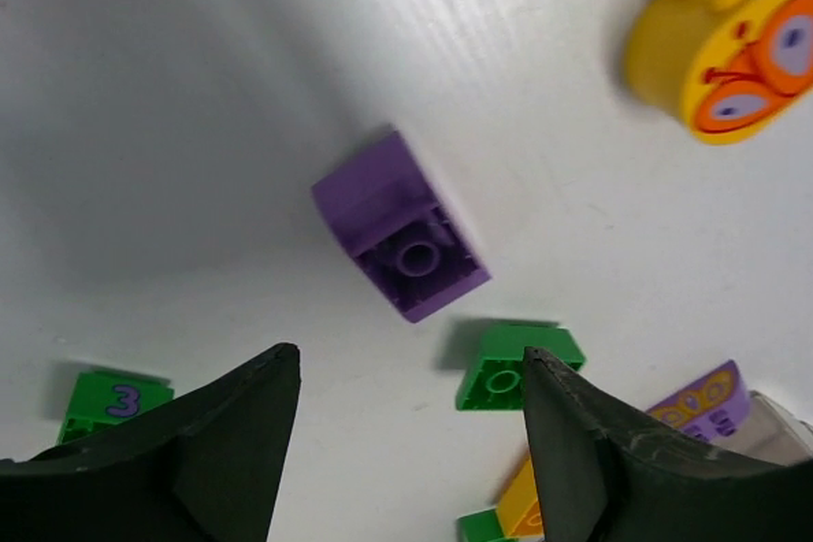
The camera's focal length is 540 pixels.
Input: To carry something from the purple brick located at (385, 215) over to the orange-yellow lego located at (734, 39), which direction in the camera image does the arm travel, left or right?
Output: Right.
Input: With only the camera's flash lighting them and equally reflective surfaces, which should I tell someone will look brighter, the orange-yellow lego located at (734, 39) or the orange-yellow brick located at (518, 509)?
Output: The orange-yellow lego.
Input: To crop the orange-yellow brick located at (518, 509) out of this picture while leaving the orange-yellow lego located at (734, 39) in, which edge, right or left, should the crop come from?
Output: Left.
Input: If the photo is flipped horizontally, on which side of the orange-yellow brick located at (518, 509) would the purple brick located at (385, 215) appear: left or right?
Output: Right.
